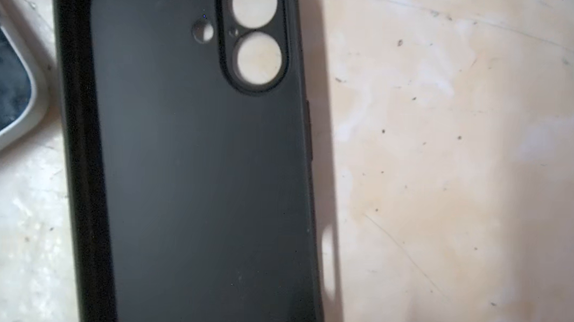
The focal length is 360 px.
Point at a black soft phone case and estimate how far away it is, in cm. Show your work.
Location: (186, 149)
Opposite edges: (71, 209), (311, 189)
Size in pixels = sqrt((311 - 71)^2 + (209 - 189)^2) = 241 px
True size ≈ 7.6 cm
Distance from the camera = focal length * true size / size in pixels = 360 * 7.6 / 241 = 11.4 cm
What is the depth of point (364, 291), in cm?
12.3
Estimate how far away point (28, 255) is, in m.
0.117
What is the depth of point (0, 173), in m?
0.117
